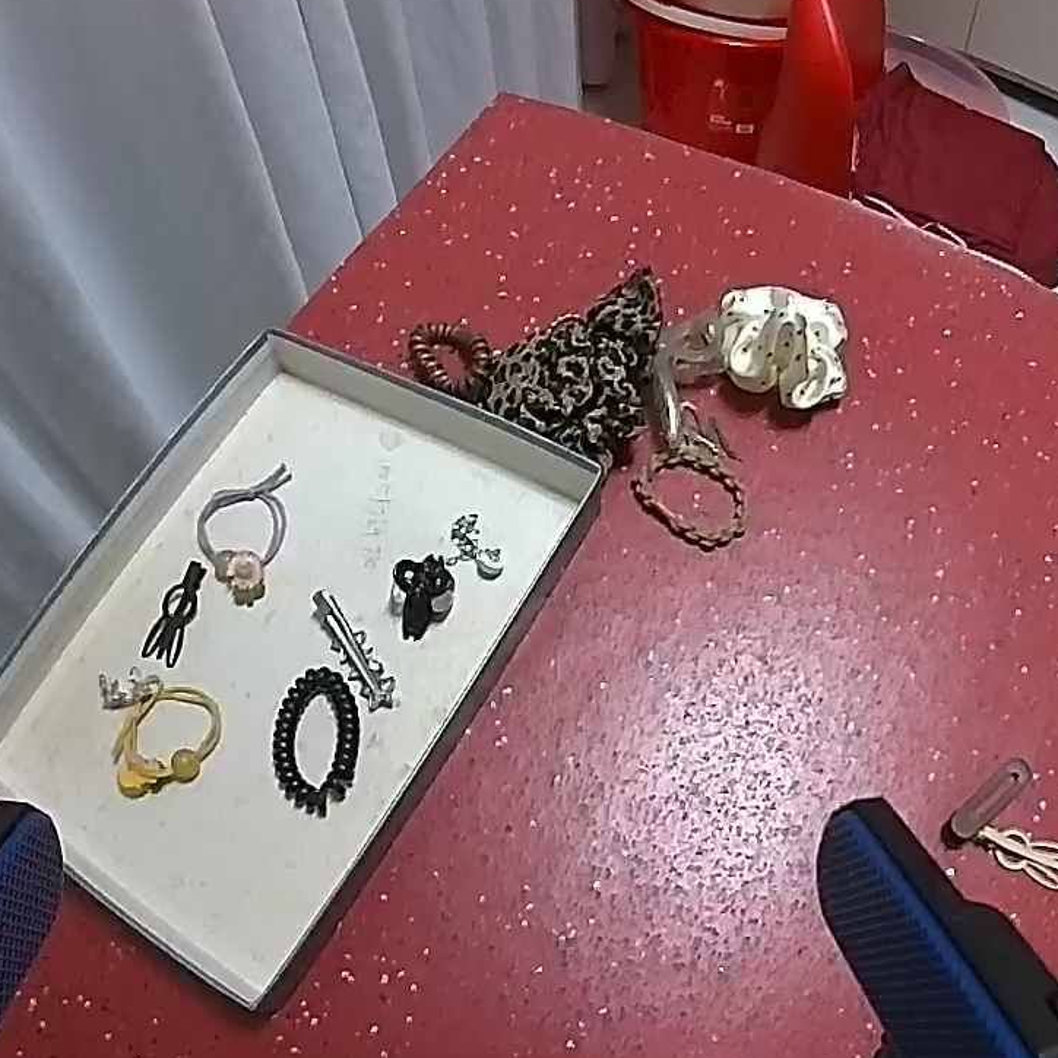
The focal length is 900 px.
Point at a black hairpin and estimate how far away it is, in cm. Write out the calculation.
Position in the image: (180, 602)
Endpoints: (157, 660), (198, 562)
Span in pixels = sqrt((198 - 157)**2 + (660 - 562)**2) = 106 px
True span ~ 5.5 cm
Distance = focal length * true span / span in pixels = 900 * 5.5 / 106 = 46.7 cm
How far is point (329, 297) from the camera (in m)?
0.545
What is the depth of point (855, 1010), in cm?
31.9
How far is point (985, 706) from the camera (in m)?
0.371
